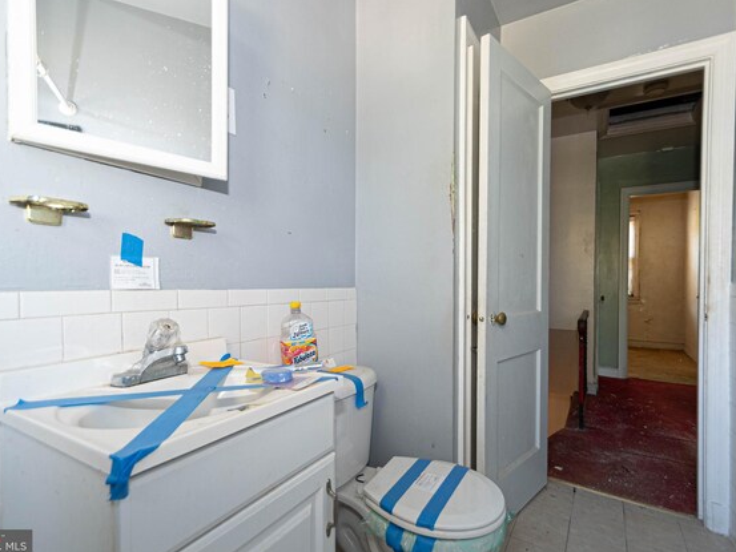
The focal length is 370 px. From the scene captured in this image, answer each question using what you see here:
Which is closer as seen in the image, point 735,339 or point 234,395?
point 234,395

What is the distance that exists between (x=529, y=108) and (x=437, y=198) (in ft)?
2.18

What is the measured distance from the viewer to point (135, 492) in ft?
1.52

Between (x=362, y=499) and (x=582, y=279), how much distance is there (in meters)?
3.02

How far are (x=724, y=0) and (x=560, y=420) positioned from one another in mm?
2413

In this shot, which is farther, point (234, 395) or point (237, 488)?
point (234, 395)

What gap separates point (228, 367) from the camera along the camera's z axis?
934 mm

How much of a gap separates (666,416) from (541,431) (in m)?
1.72

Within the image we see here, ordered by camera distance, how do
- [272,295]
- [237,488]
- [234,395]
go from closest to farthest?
[237,488] → [234,395] → [272,295]

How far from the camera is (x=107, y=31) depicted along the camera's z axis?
0.86 metres

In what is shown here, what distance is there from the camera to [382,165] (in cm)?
159

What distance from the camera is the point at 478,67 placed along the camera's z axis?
1.53m

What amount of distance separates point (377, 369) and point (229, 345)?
0.70 meters

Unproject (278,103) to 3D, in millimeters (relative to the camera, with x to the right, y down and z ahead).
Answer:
(-313, -607, 1295)

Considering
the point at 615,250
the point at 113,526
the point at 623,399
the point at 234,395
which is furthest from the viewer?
the point at 615,250

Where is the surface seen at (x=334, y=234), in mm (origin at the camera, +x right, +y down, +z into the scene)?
(-140, -173, 1544)

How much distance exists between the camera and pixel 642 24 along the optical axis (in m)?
1.67

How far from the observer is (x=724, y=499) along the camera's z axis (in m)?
1.51

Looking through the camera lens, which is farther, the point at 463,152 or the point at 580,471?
the point at 580,471

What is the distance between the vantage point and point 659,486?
182cm

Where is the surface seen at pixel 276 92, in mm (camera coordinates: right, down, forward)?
(-320, -640, 1286)

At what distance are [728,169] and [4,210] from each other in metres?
2.32

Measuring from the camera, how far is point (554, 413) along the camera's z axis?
2.74m
